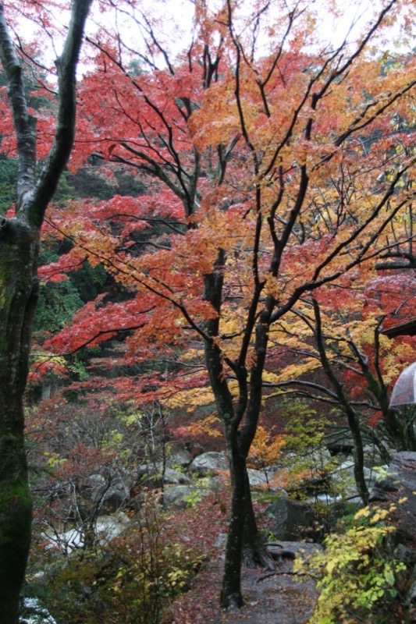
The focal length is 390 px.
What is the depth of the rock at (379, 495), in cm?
483.2
